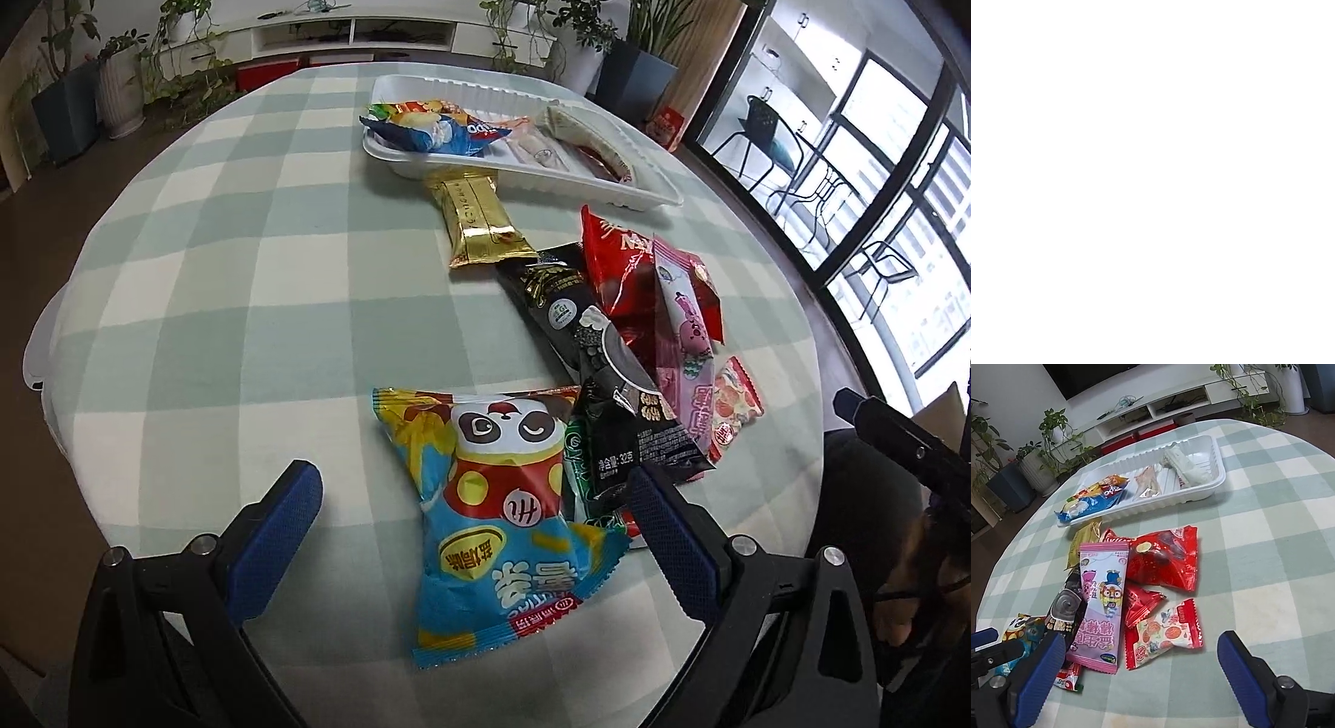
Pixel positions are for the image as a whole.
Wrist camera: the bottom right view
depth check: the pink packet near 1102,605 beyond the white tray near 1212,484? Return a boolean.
false

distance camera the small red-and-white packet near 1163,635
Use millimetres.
Approximately 176mm.

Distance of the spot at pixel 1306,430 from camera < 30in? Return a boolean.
false

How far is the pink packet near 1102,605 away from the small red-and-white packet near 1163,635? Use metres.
About 0.059m.

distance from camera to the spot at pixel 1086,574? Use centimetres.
The spot at pixel 1086,574 sits about 21.1cm away.

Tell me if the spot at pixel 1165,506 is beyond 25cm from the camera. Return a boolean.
true

